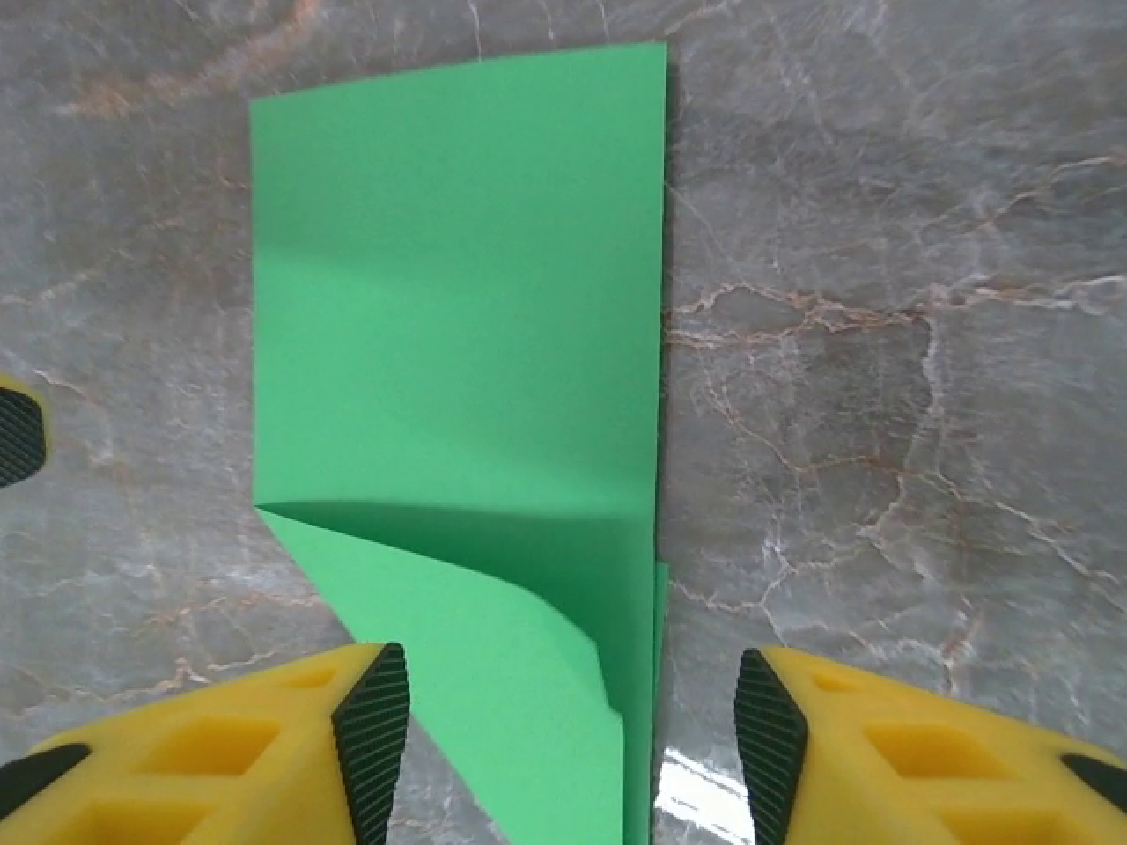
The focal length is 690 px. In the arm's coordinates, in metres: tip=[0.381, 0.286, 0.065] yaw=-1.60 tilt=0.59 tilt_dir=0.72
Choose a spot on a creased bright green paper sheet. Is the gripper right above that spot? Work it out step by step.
Creased bright green paper sheet: pixel (460, 219)
Going straight down, the gripper lands at: (668, 589)
Error right in the picture ≈ -0.046 m
Error up in the picture ≈ 0.077 m
Picture right, in the arm's axes = (cos(yaw), sin(yaw)) = (cos(-1.60), sin(-1.60)) = (-0.029, -1.000)
Picture up, in the arm's axes = (-sin(yaw), cos(yaw)) = (1.000, -0.029)
Move = error right × picture right + error up × picture up = -0.046 × (-0.029, -1.000) + 0.077 × (1.000, -0.029) = (0.078, 0.044) m
New position = tip + move = (0.381, 0.286) + (0.078, 0.044) = (0.459, 0.330) m
Distance to move = √(0.078² + 0.044²) = 0.090 m
Lined up (within 0.02 m)? 0.090 ≥ 0.02, so no
